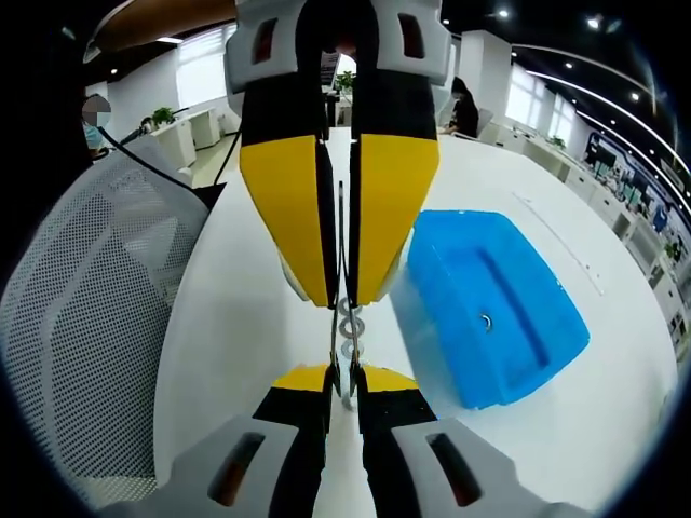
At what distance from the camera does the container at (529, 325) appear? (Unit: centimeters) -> Looks like 16.0 cm.
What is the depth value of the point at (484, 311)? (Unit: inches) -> Depth: 6.9 in.
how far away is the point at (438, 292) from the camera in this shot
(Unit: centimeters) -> Close to 15.6 cm.
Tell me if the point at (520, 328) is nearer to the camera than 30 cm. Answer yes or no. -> Yes.
